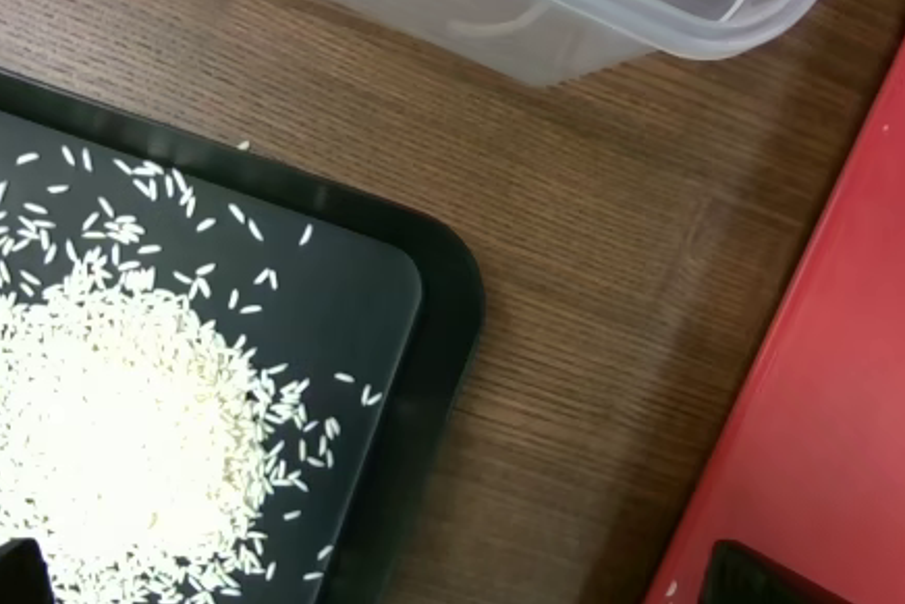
Prompt: how far ahead of the gripper tips is the red serving tray at pixel (x=874, y=472) along its axis
(in cm)
Response: 12.5cm

Prompt: fingertips to the shallow black tray at pixel (x=436, y=335), forward component along the tool axis only, in cm?
Response: 12.2cm

